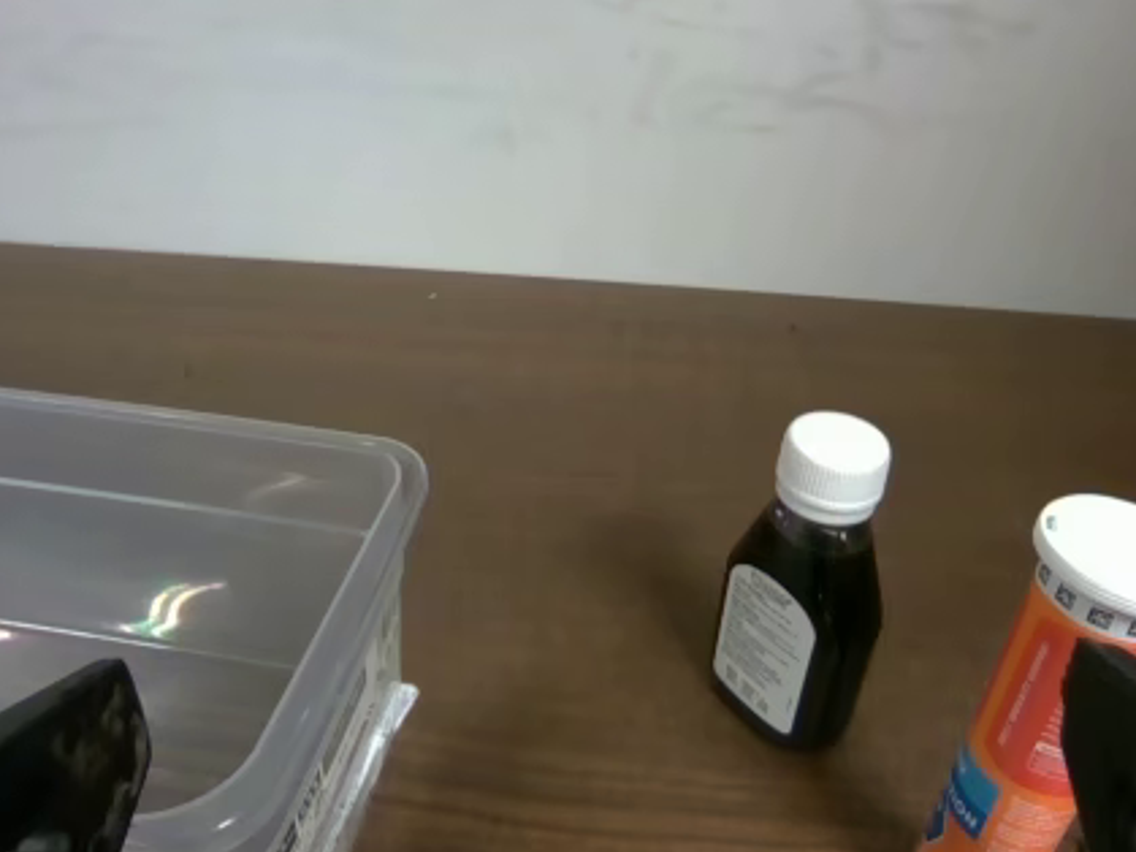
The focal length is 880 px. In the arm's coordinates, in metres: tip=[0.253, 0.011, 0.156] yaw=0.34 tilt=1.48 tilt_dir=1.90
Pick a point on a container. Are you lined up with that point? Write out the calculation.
Container: pixel (367, 590)
Going straight down, the gripper lands: below the picture
Gap right in the picture ≈ -0.045 m
Gap up in the picture ≈ 0.097 m
Picture right, in the arm's axes = (cos(yaw), sin(yaw)) = (cos(0.34), sin(0.34)) = (0.943, 0.333)
Picture up, in the arm's axes = (-sin(yaw), cos(yaw)) = (-0.333, 0.943)
Move = gap right * picture right + gap up * picture up = -0.045 * (0.943, 0.333) + 0.097 * (-0.333, 0.943) = (-0.075, 0.076) m
Target = tip + move = (0.253, 0.011) + (-0.075, 0.076) = (0.178, 0.087) m
Length of the move = sqrt((-0.075)^2 + 0.076^2) = 0.107 m
Lined up (within 0.02 m)? 0.107 >= 0.02, so no
